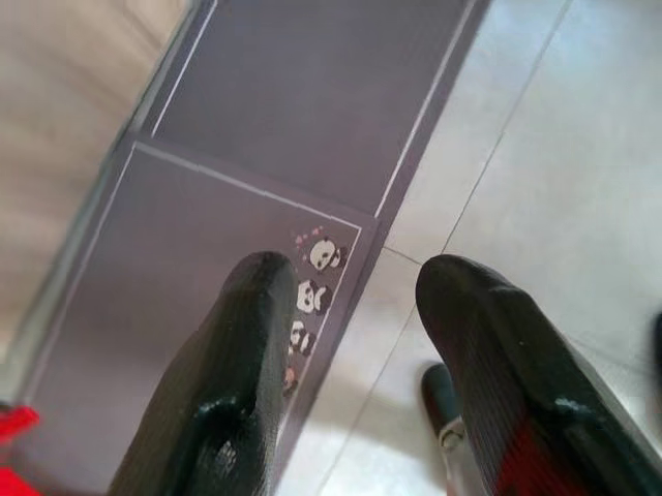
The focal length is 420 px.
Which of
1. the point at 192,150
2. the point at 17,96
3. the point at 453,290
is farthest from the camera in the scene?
the point at 192,150

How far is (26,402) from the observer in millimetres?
687

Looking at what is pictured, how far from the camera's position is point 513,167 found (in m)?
0.64

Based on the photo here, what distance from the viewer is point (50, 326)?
2.286 feet

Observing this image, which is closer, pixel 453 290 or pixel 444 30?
pixel 453 290

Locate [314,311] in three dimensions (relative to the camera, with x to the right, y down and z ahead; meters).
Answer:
(-0.031, 0.101, 0.640)

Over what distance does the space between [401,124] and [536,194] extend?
0.23m

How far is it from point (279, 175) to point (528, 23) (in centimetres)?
46.4

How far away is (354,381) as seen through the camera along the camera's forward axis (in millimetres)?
628

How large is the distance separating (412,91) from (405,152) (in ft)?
0.34

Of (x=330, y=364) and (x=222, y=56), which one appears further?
(x=222, y=56)

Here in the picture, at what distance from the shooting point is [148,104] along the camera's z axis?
727 mm

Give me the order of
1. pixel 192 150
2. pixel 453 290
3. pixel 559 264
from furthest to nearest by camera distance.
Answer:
pixel 192 150 > pixel 559 264 > pixel 453 290

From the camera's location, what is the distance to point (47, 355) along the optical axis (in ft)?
2.27

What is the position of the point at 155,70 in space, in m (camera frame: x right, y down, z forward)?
(-0.312, -0.304, 0.721)

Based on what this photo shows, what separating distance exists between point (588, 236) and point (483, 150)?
19.9cm

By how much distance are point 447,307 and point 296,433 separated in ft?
2.01

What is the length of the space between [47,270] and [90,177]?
0.17 m

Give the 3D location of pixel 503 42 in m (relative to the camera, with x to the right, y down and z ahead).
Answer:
(0.268, -0.324, 0.663)

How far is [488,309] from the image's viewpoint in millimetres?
71

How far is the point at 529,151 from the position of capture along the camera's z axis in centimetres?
63.6

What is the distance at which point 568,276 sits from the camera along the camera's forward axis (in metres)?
0.61

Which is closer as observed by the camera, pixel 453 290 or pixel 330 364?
pixel 453 290
